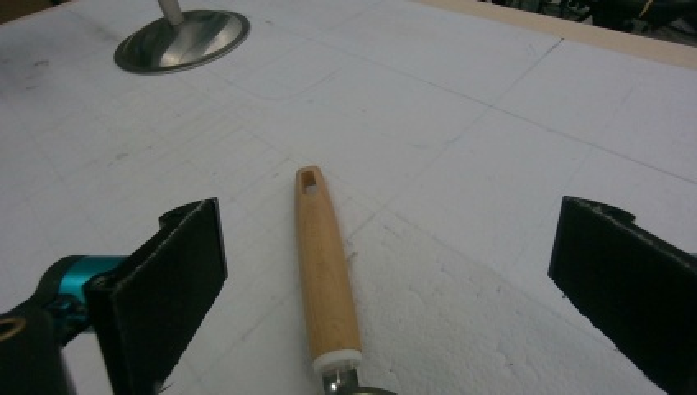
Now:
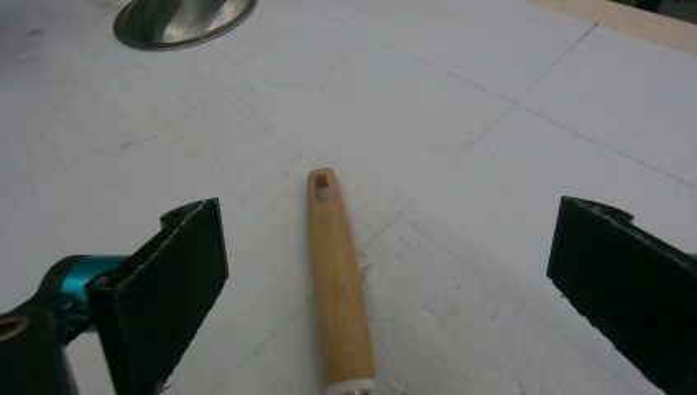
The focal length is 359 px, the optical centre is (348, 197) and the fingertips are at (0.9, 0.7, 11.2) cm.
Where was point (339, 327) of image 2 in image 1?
[325, 302]
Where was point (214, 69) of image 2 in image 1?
[208, 88]
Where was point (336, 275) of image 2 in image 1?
[322, 257]
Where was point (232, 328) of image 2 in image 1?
[220, 315]
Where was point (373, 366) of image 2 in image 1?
[360, 344]
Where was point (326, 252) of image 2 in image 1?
[312, 237]
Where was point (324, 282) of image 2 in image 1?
[310, 263]
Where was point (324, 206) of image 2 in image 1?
[311, 197]
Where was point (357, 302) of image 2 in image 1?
[343, 282]
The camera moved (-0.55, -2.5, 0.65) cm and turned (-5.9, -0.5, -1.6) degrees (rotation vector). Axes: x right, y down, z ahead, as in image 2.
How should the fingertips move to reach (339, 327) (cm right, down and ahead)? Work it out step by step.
Match in image 1: (325, 302)
Lens distortion: small
With the camera's turn undone = (325, 302) rotated by (5.9, 0.5, 1.6) degrees = (326, 262)
Shift in y = 262 − 327 = -65 px
Pixels from centre = 262 − 197 = 65 px
Depth = (focal length × move down − pixels from centre × move ahead) ÷ shift = (359 × (-2.5) − 65 × 0.65) ÷ (-65) = (-897.5 − 42.25) ÷ (-65) = -939.75 ÷ (-65) = 14.5 cm
Right of the camera = (x − centre x) × depth ÷ focal length = (339 − 348) × 14.5 ÷ 359 = -0.4 cm
Down from the camera = (y − centre y) × depth ÷ focal length = (327 − 197) × 14.5 ÷ 359 = 5.3 cm
Offset = (right, down, depth) − fingertips = (-0.4, 5.3, 14.5) − (0.9, 0.7, 11.2) = (-1.3, 4.6, 3.3) cm
Between the fingers? no
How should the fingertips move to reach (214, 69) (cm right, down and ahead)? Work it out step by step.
Match in image 1: (208, 88)
Lens distortion: small
With the camera's turn undone = (208, 88) rotated by (5.9, 0.5, 1.6) degrees = (210, 43)
Shift in y = 43 − 69 = -26 px
Pixels from centre = 43 − 197 = -154 px
Depth = (focal length × move down − pixels from centre × move ahead) ÷ shift = (359 × (-2.5) − (-154) × 0.65) ÷ (-26) = (-897.5 − (-100.1)) ÷ (-26) = -797.4 ÷ (-26) = 30.7 cm
Right of the camera = (x − centre x) × depth ÷ focal length = (214 − 348) × 30.7 ÷ 359 = -11.5 cm
Down from the camera = (y − centre y) × depth ÷ focal length = (69 − 197) × 30.7 ÷ 359 = -10.9 cm
Offset = (right, down, depth) − fingertips = (-11.5, -10.9, 30.7) − (0.9, 0.7, 11.2) = (-12.4, -11.6, 19.5) cm
Between the fingers? no
